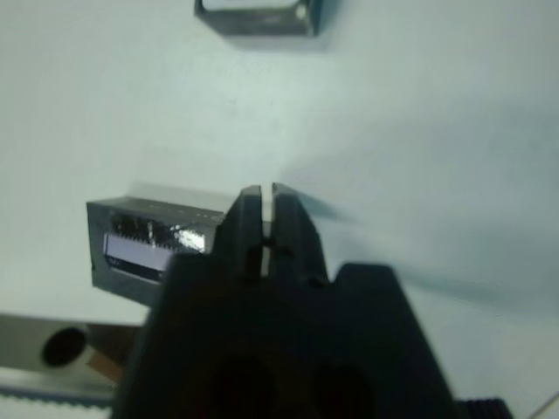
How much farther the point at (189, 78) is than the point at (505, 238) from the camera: 39 mm.
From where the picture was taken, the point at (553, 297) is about 93 mm away.
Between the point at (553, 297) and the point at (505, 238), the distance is 29 mm.
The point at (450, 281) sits 106 mm from the camera.
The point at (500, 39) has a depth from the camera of 87 mm.
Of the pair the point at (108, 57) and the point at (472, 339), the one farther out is the point at (108, 57).
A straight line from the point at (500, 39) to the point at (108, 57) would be 191 mm long.
